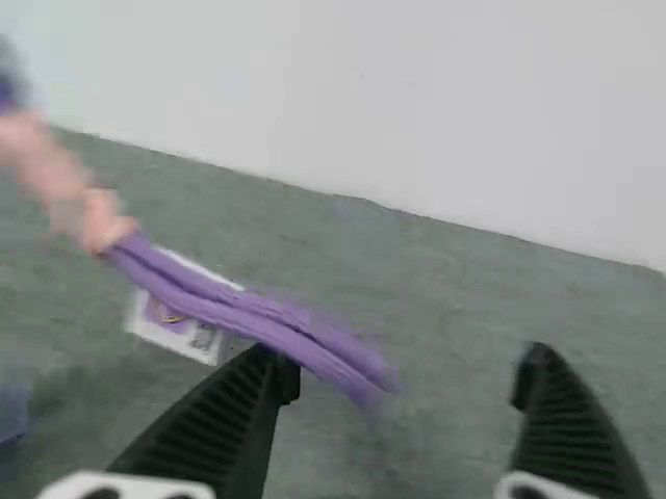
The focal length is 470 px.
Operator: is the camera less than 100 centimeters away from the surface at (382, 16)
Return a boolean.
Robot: true
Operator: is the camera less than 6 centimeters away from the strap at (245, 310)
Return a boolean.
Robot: false
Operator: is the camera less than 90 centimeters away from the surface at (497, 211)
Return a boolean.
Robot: true
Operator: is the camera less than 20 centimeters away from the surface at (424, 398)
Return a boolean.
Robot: false
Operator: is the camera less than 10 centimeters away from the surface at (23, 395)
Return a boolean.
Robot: false
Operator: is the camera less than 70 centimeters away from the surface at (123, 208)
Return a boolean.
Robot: true
